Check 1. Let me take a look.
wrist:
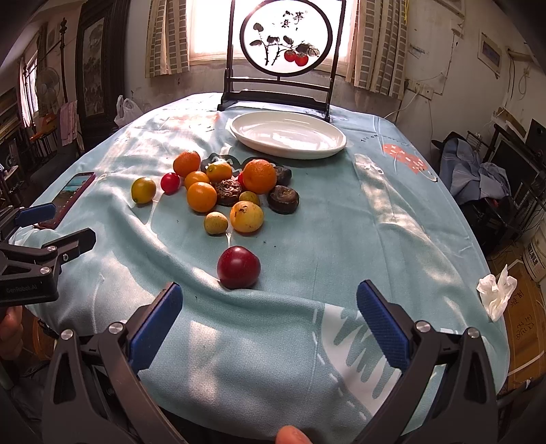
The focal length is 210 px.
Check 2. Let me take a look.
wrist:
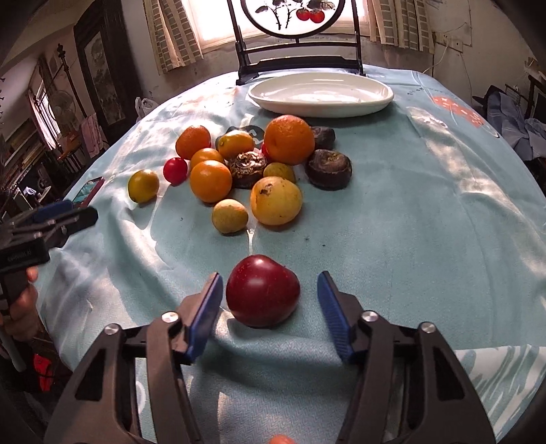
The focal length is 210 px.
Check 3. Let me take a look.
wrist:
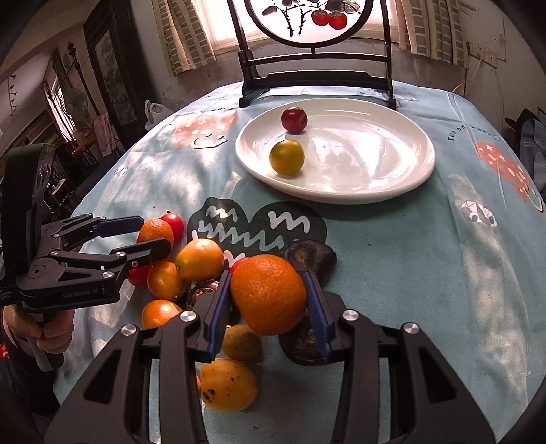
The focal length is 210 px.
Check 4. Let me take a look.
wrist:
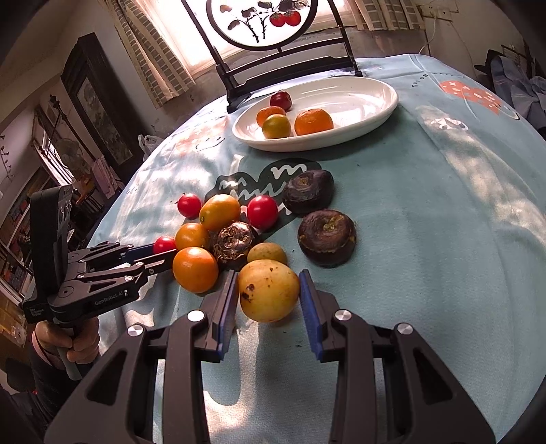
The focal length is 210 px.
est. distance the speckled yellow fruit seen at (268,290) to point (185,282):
8.4cm
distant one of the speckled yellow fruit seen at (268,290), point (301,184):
point (301,184)
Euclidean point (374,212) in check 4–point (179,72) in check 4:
134.1cm
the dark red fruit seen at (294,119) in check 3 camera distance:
28.3cm
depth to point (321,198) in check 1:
29.9cm
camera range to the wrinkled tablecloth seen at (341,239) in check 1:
24.5cm
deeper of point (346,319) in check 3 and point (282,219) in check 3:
point (282,219) in check 3
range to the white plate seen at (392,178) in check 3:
20.0cm
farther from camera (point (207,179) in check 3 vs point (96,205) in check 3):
point (96,205) in check 3
